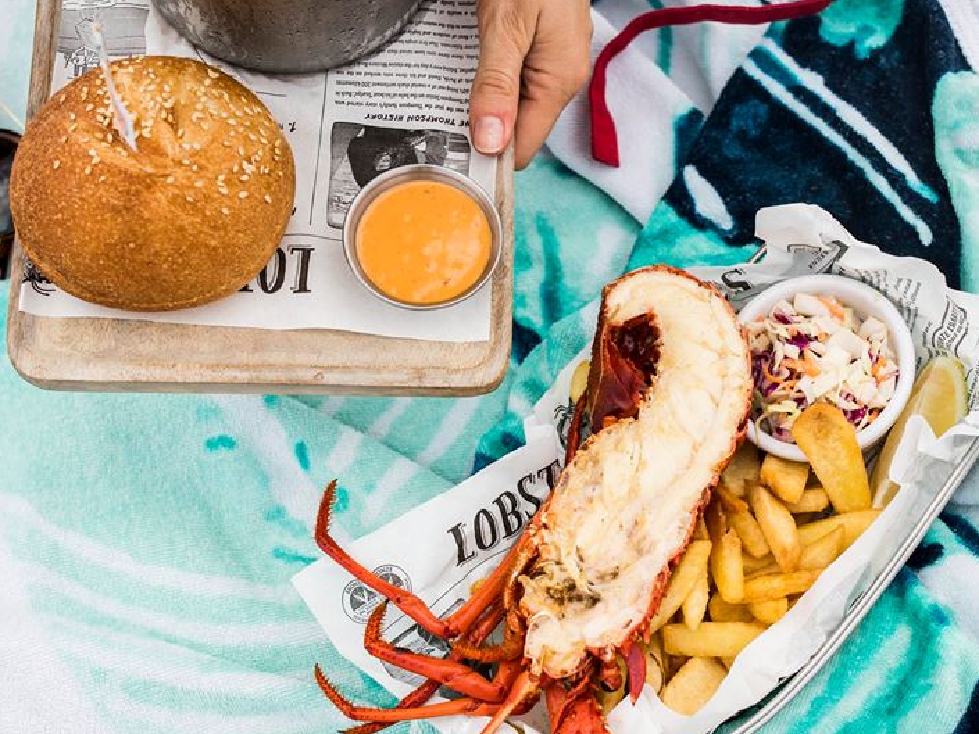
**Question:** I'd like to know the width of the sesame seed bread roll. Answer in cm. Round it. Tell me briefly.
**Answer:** 11 centimeters wide.

